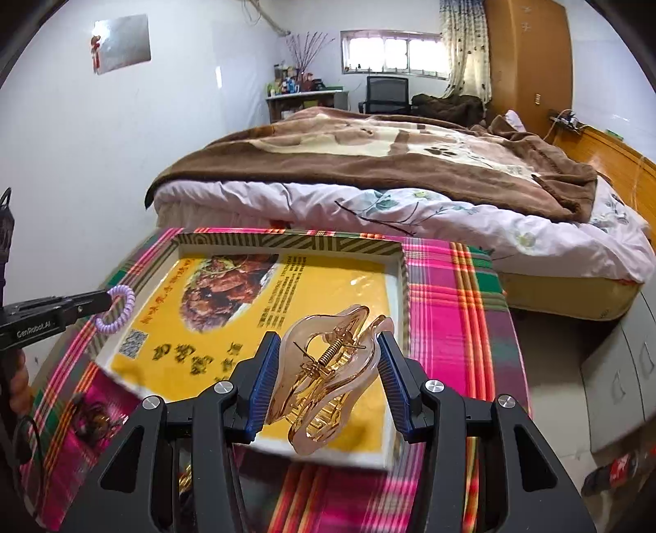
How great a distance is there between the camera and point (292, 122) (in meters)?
1.008

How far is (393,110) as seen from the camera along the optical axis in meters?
2.062

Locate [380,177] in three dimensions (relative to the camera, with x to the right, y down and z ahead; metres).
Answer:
(0.144, -0.257, 0.621)

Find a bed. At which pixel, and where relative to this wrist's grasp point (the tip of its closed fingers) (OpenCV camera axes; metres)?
(390, 172), offset (0.180, -0.328, 0.529)

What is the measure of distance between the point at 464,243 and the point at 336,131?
738 mm

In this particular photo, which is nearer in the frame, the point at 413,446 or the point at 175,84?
the point at 413,446

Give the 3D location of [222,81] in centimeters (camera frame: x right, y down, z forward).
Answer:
(-82.8, -155.5, 145.0)

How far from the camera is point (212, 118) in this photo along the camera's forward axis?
1509mm

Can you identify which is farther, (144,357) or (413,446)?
(144,357)

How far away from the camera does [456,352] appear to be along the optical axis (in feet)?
0.674

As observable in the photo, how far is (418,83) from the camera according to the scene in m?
1.885

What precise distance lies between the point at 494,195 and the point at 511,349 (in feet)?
1.872

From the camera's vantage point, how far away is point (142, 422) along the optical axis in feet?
0.163

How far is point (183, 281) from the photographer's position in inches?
11.84

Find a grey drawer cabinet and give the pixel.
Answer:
(627, 377)

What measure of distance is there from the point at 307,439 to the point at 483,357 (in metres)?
0.183

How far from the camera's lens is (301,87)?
212.7cm

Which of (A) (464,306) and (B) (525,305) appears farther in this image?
(B) (525,305)

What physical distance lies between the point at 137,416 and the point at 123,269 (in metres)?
0.423
